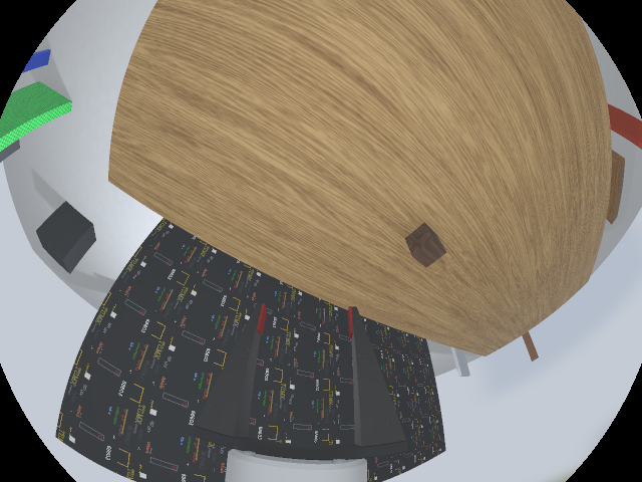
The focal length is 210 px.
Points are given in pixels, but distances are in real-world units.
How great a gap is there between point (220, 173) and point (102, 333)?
48.1 centimetres

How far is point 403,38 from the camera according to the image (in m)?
0.116

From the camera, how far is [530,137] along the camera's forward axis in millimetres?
150

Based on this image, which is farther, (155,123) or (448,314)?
(448,314)

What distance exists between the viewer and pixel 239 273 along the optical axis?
2.131ft

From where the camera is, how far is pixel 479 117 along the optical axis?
153mm

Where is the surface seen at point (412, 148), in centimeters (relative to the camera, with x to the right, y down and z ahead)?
(9.1, -9.2, 18.5)

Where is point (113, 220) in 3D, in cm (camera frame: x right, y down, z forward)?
(-145.0, -14.4, 98.9)

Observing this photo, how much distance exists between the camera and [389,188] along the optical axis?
0.216 m

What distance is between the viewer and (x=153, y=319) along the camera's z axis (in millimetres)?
385

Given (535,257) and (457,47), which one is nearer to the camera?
(457,47)

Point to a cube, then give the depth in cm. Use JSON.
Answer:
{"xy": [425, 245], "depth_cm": 22.5}

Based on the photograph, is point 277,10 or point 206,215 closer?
point 277,10

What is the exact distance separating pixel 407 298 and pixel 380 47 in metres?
0.365

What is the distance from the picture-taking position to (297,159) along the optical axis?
0.199 m

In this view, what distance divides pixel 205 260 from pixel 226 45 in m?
0.594

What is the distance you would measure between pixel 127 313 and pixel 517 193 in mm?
787

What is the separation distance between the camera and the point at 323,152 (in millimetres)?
194
